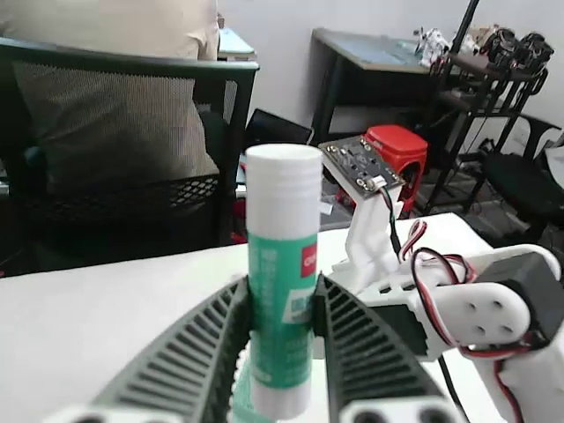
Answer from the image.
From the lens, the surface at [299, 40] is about 2.263m away.
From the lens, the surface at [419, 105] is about 2.585m away.
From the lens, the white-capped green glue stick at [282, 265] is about 0.116m away.
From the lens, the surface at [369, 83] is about 2.368m away.
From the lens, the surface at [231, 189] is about 0.849m away.
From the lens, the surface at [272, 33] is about 2.186m away.
